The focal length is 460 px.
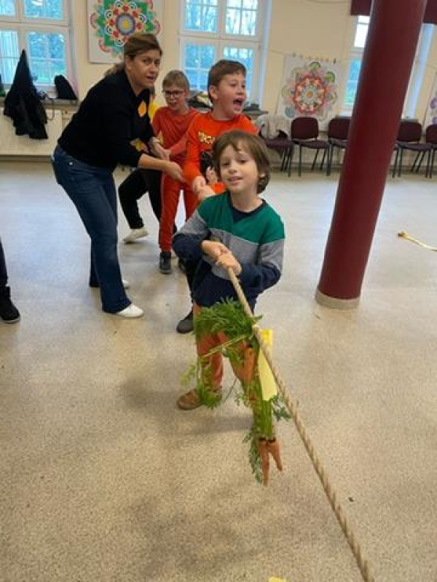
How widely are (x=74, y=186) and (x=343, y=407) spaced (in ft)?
5.38

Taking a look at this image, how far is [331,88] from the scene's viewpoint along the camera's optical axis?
679 cm

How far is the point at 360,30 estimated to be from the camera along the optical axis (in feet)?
21.6

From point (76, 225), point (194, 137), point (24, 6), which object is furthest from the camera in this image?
point (24, 6)

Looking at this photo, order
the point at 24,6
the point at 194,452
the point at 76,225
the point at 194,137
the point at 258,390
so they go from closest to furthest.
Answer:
1. the point at 258,390
2. the point at 194,452
3. the point at 194,137
4. the point at 76,225
5. the point at 24,6

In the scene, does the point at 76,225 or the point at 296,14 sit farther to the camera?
the point at 296,14

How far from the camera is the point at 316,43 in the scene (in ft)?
21.4

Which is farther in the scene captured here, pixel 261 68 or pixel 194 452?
pixel 261 68

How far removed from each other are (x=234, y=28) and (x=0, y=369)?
6118 mm

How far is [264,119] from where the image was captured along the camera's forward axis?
648 centimetres

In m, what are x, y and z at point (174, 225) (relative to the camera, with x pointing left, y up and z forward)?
(0.31, 0.46, 3.24)

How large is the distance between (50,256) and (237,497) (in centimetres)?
243

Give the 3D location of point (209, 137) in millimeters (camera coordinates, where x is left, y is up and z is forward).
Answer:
(43, 726, 2148)

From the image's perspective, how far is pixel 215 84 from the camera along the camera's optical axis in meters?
2.01

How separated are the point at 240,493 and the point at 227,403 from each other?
1.55 ft

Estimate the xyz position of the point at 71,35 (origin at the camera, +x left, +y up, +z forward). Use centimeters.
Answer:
(195, 338, 601)

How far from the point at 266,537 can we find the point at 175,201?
2.18 meters

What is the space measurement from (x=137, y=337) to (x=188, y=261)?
87 centimetres

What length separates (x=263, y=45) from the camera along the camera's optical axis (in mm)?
6598

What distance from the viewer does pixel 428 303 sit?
3.02 metres

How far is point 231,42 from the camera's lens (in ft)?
21.5

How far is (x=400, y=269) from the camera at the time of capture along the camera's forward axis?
11.7 ft
